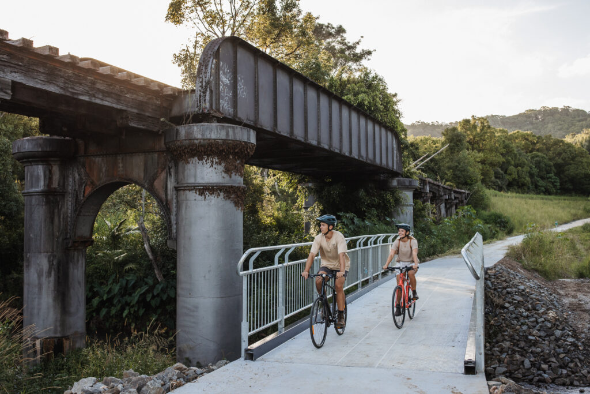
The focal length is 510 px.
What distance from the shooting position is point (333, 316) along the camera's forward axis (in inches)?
308

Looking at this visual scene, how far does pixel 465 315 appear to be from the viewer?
974 centimetres

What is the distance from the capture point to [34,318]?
492 inches

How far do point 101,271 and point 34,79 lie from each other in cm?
989

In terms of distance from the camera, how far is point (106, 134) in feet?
39.7

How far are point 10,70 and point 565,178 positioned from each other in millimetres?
85217

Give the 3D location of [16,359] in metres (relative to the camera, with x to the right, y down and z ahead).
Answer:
(-5.86, 3.41, 10.74)

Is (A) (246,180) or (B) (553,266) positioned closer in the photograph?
(B) (553,266)

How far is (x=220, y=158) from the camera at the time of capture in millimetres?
10227

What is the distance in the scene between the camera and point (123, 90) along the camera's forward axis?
409 inches

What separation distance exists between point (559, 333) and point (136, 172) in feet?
33.4

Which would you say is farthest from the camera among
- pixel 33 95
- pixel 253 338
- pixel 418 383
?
pixel 253 338

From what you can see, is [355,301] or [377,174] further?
[377,174]

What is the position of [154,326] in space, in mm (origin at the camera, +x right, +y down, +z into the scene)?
(-4124, 3794, 14984)

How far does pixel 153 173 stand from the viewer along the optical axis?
36.5ft

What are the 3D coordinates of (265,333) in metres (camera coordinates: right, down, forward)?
(-0.82, 3.85, 14.37)

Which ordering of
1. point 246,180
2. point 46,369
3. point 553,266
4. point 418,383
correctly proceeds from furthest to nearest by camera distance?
point 246,180 → point 553,266 → point 46,369 → point 418,383

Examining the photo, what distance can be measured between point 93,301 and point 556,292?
1439 centimetres

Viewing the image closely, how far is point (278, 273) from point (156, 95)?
520 centimetres

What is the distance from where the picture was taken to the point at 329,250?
24.9 feet

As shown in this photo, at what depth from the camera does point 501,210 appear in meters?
50.9

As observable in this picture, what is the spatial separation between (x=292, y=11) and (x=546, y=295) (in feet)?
82.0
